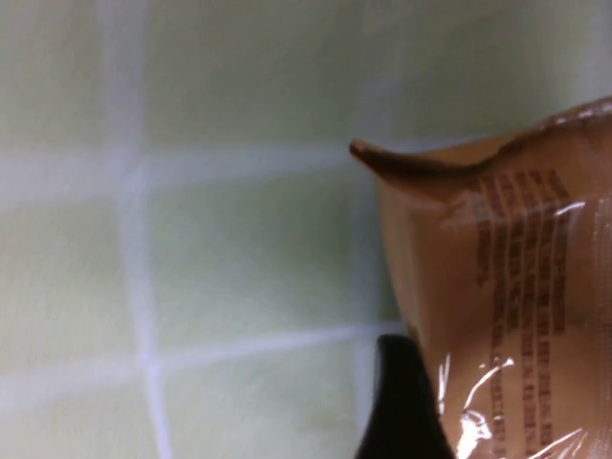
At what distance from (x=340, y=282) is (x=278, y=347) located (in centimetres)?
2.2

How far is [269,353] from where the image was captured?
0.461 ft

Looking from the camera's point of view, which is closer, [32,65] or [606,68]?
[32,65]

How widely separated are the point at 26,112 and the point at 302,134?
0.185ft

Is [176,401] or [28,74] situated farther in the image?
[176,401]

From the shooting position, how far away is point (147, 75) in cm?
11.9

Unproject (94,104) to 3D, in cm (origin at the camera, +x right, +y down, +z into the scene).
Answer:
(-4.2, -2.7, 11.8)

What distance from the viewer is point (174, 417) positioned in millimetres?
140

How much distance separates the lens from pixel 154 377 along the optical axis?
0.136 meters

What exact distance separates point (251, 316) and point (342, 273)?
2.4 cm

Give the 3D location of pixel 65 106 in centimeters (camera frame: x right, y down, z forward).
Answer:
(-4.8, -2.6, 11.7)

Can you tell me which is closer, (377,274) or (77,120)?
(77,120)

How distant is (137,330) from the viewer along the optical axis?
0.435ft

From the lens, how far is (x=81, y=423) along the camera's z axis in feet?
0.447

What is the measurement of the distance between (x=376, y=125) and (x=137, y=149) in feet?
0.173

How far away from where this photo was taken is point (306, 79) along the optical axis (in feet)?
0.411

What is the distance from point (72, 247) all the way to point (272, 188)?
4.5 centimetres

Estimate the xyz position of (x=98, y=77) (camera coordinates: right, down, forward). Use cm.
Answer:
(-4.1, -3.2, 11.7)

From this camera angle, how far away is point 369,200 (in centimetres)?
13.6

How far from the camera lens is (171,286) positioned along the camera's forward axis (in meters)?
0.131

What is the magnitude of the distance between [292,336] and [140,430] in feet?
0.140
